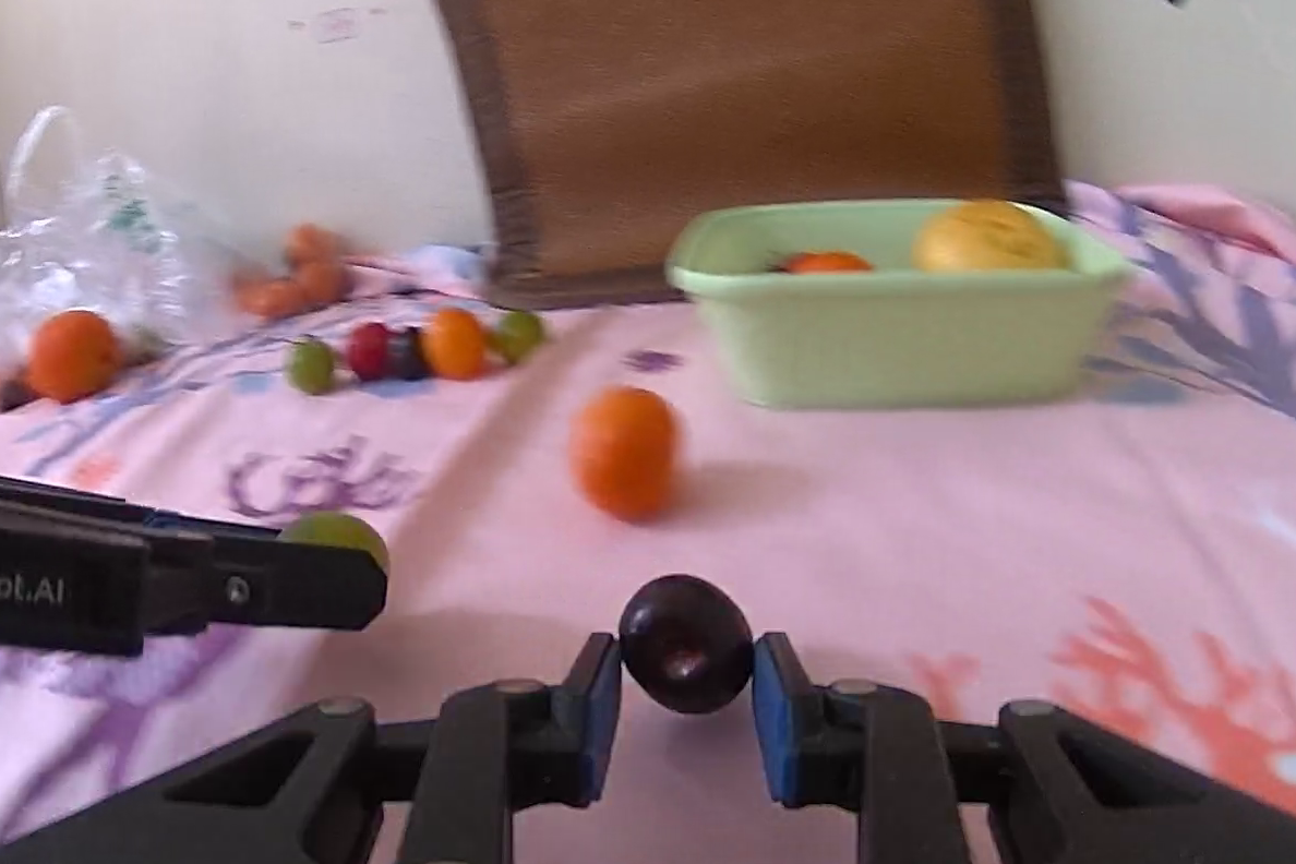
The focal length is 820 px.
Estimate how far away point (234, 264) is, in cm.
56.0
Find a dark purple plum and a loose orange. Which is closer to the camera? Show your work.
Dark purple plum: pixel (683, 645), depth ≈ 13.7 cm
Loose orange: pixel (623, 451), depth ≈ 22.8 cm
Comparison: 13.7 < 22.8
Closer to the camera: dark purple plum
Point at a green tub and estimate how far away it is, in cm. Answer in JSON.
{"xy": [904, 339], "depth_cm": 27.1}
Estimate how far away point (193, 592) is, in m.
0.118
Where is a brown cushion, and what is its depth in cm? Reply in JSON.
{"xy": [757, 34], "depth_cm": 46.0}
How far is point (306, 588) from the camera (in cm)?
13.7
